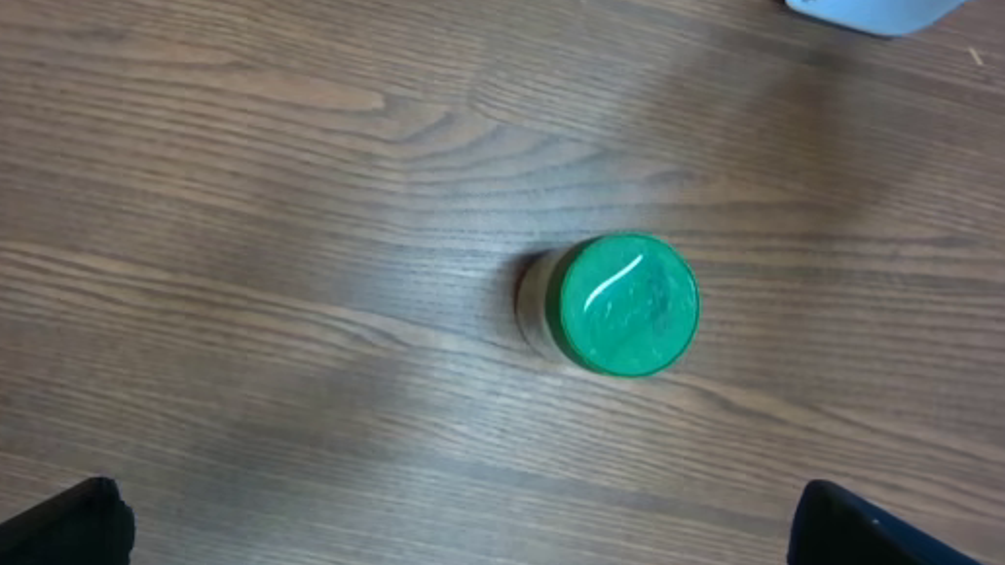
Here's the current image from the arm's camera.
Compute the real length of the jar at (x=610, y=289). Answer in inches. Number only.
3.6
Please check if the jar at (x=610, y=289)'s width goes beyond 1 inch.
yes
Give me the depth of the jar at (x=610, y=289). Answer in inches. Number only.
11.0
